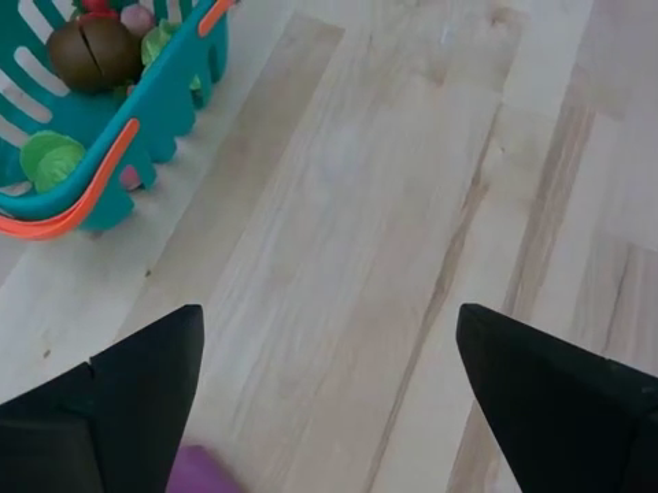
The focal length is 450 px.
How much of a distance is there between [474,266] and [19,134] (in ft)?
1.169

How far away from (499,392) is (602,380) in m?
0.025

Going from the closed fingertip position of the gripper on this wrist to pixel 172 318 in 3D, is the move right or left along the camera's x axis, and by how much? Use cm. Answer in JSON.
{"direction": "left", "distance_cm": 3.6}

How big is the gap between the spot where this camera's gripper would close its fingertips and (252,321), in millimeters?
200

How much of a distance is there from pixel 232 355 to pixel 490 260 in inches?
7.57

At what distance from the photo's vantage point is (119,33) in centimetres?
31.5

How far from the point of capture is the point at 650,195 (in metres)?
0.350

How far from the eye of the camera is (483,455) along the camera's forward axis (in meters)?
0.284

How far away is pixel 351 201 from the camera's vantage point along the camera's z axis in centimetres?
33.3

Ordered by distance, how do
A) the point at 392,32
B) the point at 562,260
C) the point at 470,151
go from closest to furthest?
the point at 562,260
the point at 470,151
the point at 392,32

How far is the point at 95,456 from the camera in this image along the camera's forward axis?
58 millimetres

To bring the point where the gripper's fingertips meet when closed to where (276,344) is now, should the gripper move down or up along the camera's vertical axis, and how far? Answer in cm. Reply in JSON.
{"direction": "down", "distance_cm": 4.6}

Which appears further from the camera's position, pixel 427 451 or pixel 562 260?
pixel 562 260

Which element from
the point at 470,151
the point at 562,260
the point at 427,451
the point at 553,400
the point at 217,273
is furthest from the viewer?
the point at 470,151

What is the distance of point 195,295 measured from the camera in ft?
0.994

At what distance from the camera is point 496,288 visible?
1.048ft

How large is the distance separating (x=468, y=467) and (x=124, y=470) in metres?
0.267

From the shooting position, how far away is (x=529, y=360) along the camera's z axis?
0.267 feet

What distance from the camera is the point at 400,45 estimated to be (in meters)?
0.381

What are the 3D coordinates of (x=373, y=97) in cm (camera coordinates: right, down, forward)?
(3.5, -12.0, 36.3)

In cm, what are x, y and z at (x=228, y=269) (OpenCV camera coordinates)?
(-7.2, 1.6, 31.0)

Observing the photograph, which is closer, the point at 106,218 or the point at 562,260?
the point at 106,218

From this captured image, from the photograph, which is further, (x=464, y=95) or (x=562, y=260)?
(x=464, y=95)

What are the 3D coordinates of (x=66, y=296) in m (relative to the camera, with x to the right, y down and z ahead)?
(-0.184, 0.035, 0.296)

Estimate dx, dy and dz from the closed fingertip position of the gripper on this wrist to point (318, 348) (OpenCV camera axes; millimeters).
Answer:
(-9, 48, 188)

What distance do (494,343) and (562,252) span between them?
27.4 centimetres

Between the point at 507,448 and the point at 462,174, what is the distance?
0.280 m
